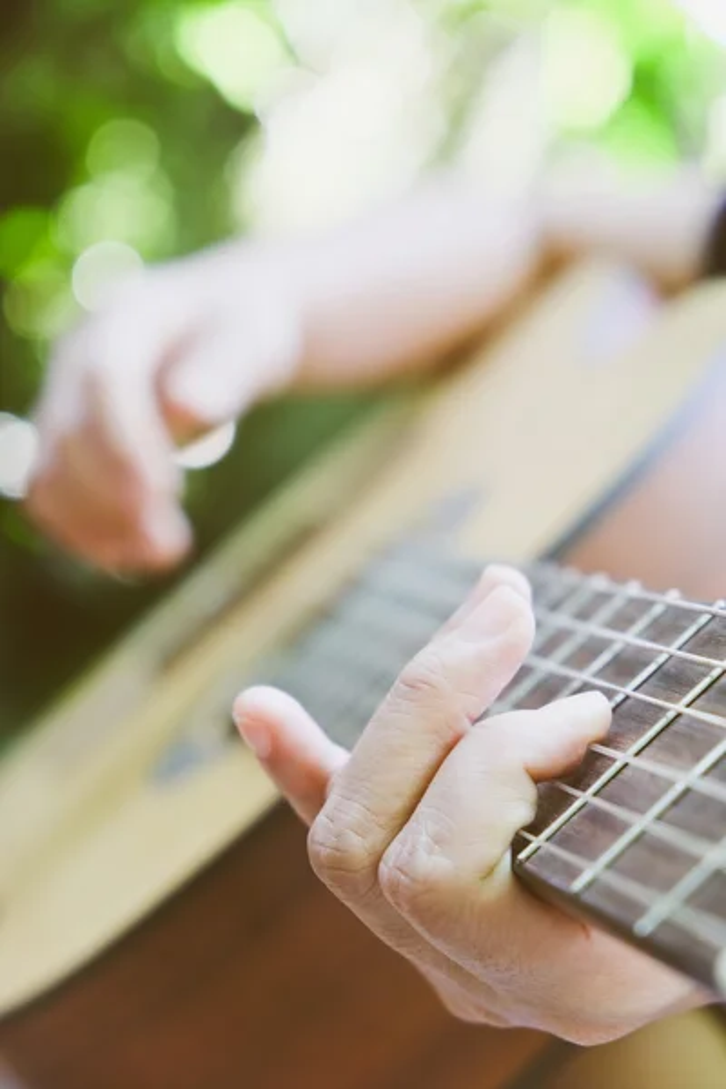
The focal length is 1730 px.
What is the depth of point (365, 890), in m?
0.27
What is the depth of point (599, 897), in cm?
23.9
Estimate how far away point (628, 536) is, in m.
0.34
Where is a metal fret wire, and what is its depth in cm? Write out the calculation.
Location: (639, 739)
Edge pixels: (523, 859), (706, 619)
Size in pixels = sqrt((706 - 523)**2 + (859 - 619)**2) = 302 px
Physical size ~ 4.5 cm
Depth = focal length * physical size / size in pixels = 1730 * 4.5 / 302 = 25.8 cm
